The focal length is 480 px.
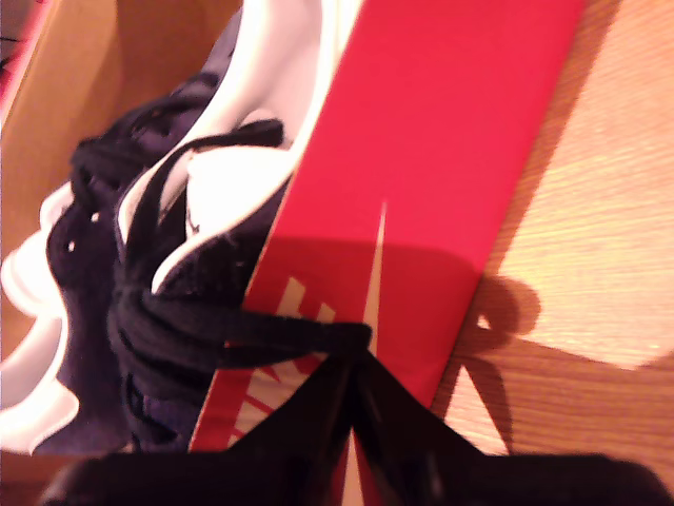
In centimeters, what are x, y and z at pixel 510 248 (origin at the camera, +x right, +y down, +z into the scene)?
(5.6, -0.2, 16.1)

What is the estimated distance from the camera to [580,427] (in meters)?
0.13

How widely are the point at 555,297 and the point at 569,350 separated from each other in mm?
16

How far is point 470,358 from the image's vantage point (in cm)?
16.1

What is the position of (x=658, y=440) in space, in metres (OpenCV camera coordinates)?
(0.078, 0.046, 0.118)

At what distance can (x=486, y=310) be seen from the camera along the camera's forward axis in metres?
0.16

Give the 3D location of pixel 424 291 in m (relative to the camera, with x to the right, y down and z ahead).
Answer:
(0.024, 0.011, 0.140)

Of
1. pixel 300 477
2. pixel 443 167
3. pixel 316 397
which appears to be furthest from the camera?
pixel 443 167

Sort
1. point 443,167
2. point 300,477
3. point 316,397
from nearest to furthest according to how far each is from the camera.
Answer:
point 300,477, point 316,397, point 443,167

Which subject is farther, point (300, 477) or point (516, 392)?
point (516, 392)

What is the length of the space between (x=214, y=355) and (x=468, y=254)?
0.08 m

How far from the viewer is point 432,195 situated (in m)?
0.13

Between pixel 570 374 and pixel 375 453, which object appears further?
pixel 570 374

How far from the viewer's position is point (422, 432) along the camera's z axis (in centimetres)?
8.4

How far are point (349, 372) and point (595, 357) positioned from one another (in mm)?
73

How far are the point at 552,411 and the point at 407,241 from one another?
6.5cm

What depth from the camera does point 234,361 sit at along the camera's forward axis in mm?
107

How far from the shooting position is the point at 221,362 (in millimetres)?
106

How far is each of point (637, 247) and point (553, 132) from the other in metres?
0.05

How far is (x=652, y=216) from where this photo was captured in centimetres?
13.5

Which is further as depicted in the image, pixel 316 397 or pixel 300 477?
pixel 316 397

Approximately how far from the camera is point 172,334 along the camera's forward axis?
11.1 centimetres

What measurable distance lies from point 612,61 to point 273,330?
0.14 m
